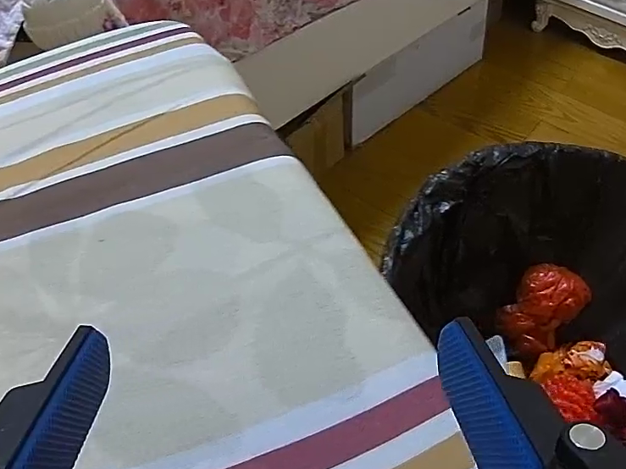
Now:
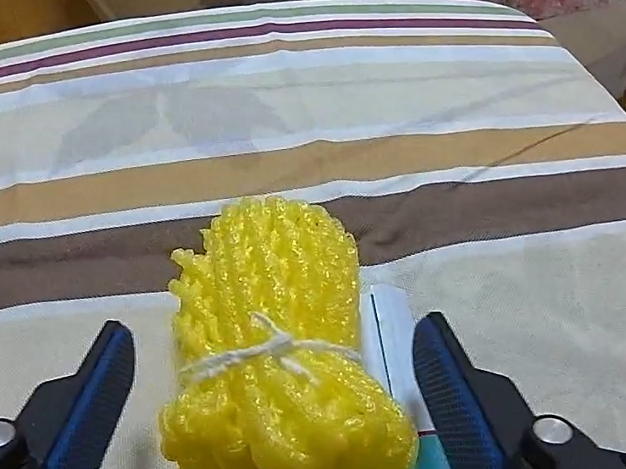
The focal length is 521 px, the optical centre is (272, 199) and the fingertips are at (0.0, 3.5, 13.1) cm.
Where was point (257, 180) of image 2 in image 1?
out of view
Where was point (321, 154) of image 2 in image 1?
out of view
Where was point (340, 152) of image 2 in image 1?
out of view
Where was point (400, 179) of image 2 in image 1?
out of view
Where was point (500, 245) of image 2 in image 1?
[13, 243]
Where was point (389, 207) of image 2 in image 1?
out of view
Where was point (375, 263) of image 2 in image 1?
out of view
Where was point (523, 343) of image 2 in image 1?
[2, 316]
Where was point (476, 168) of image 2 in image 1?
[28, 183]
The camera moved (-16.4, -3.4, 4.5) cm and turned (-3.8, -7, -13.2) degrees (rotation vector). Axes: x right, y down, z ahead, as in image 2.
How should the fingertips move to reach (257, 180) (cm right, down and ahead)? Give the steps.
Match in image 1: out of view, so can't triangulate
Estimated depth ≈ 19.3 cm
Right of the camera = (x - centre x) × depth / focal length = (257 - 272) × 19.3 / 521 = -0.6 cm
Down from the camera = (y - centre y) × depth / focal length = (180 - 199) × 19.3 / 521 = -0.7 cm
Offset = (right, down, depth) - fingertips = (-0.6, -0.7, 19.3) - (0.0, 3.5, 13.1) = (-0.6, -4.2, 6.2) cm
Is that point where the fingertips would close? no
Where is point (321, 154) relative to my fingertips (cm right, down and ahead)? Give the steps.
Match in image 1: out of view, so can't triangulate
Estimated depth ≈ 20.3 cm
Right of the camera = (x - centre x) × depth / focal length = (321 - 272) × 20.3 / 521 = 1.9 cm
Down from the camera = (y - centre y) × depth / focal length = (154 - 199) × 20.3 / 521 = -1.8 cm
Offset = (right, down, depth) - fingertips = (1.9, -1.8, 20.3) - (0.0, 3.5, 13.1) = (1.9, -5.3, 7.2) cm
Is that point where the fingertips would close? no
